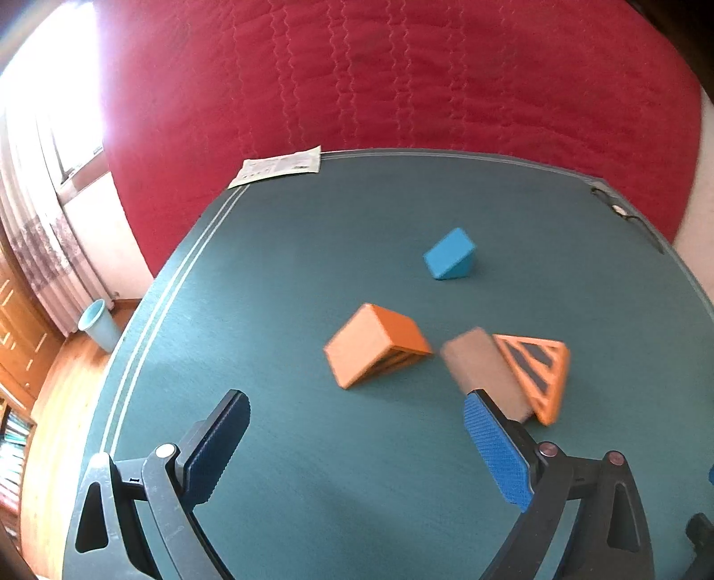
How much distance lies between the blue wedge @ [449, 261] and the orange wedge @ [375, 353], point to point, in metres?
around 0.100 m
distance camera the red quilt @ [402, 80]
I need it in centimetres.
around 34.1 cm
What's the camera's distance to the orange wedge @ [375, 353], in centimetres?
around 13.7 cm
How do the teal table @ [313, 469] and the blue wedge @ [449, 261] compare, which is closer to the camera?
the teal table
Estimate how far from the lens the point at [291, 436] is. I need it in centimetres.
around 13.2 cm
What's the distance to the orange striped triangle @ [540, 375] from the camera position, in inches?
around 4.5 in
